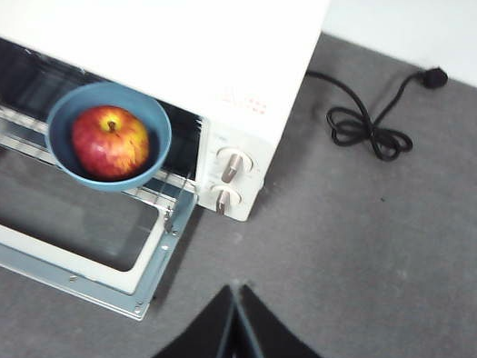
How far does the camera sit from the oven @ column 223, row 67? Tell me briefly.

The depth is 14.8 inches.

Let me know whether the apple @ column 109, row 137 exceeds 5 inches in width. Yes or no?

no

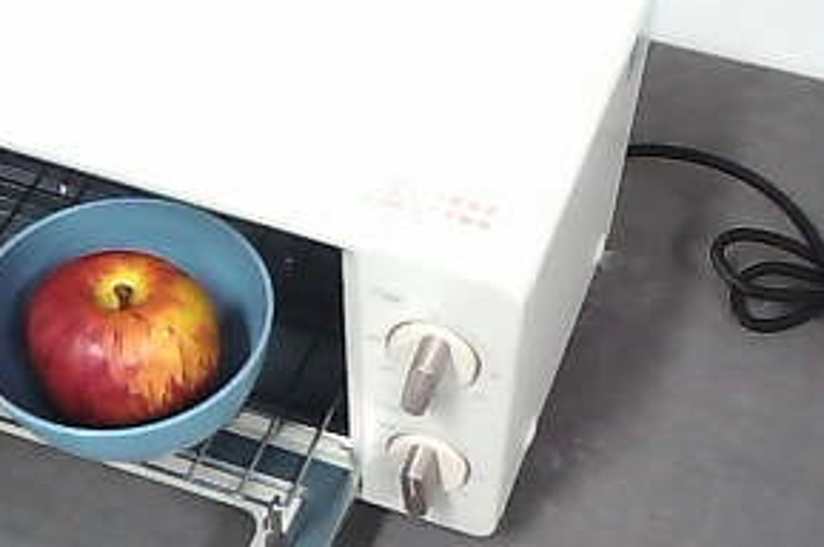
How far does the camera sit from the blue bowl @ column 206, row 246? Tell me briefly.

The depth is 21.3 inches.

